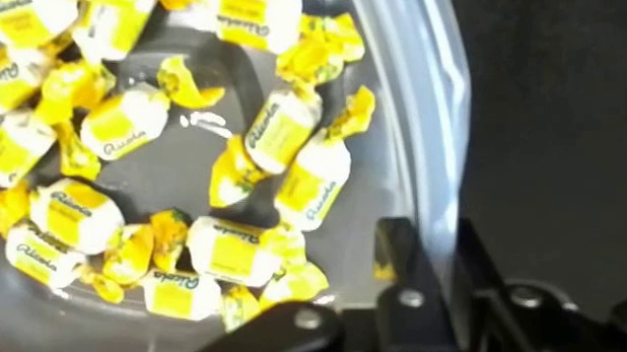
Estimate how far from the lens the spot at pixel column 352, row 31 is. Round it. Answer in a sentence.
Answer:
The spot at pixel column 352, row 31 sits about 18 cm away.
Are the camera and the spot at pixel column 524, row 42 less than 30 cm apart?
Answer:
yes
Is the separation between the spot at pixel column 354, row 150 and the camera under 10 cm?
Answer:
no
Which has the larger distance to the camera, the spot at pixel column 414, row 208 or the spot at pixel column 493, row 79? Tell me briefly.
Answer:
The spot at pixel column 493, row 79, I'd say.
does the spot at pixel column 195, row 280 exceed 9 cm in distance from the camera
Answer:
yes
